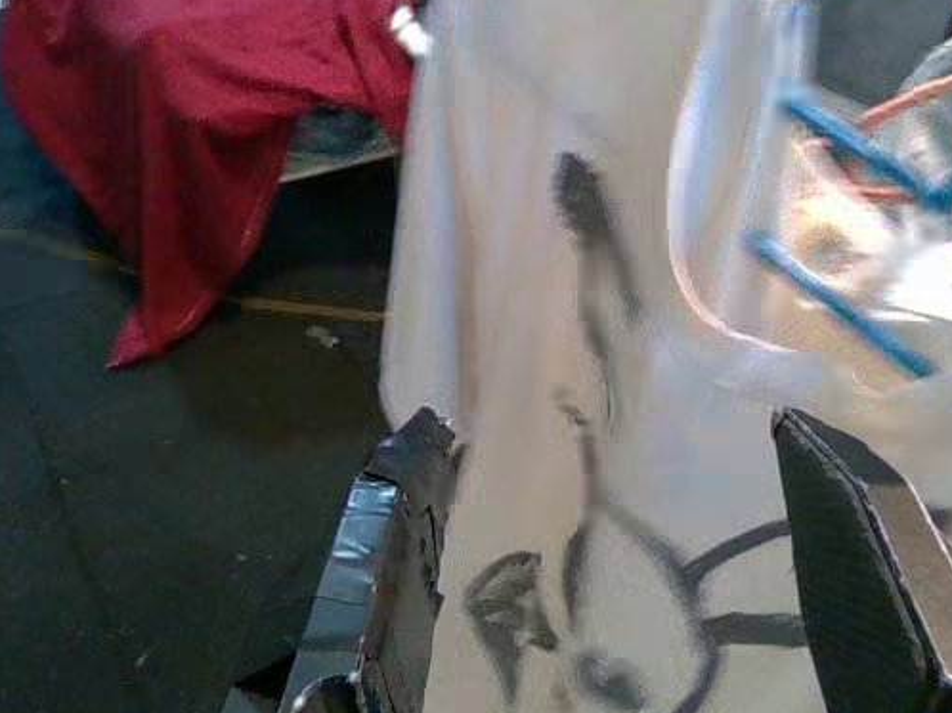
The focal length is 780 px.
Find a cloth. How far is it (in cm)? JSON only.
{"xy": [167, 43], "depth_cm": 90.3}
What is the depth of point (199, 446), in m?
0.963
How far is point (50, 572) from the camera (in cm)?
83.6
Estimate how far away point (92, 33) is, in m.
0.947
